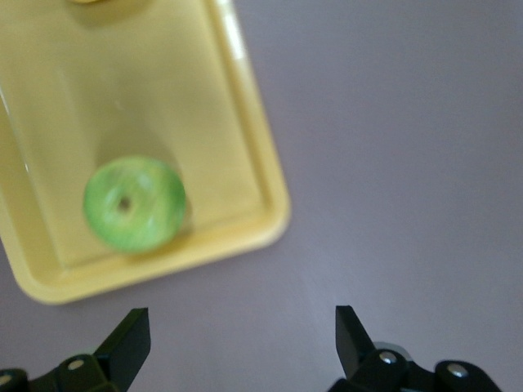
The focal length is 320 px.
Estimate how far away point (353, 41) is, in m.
0.306
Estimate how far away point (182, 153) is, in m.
0.311
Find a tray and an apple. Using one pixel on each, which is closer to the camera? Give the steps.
Tray: pixel (108, 79), depth ≈ 30.7 cm
Apple: pixel (133, 195), depth ≈ 23.9 cm
Comparison: 23.9 < 30.7
Answer: apple
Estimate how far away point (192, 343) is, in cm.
32.4
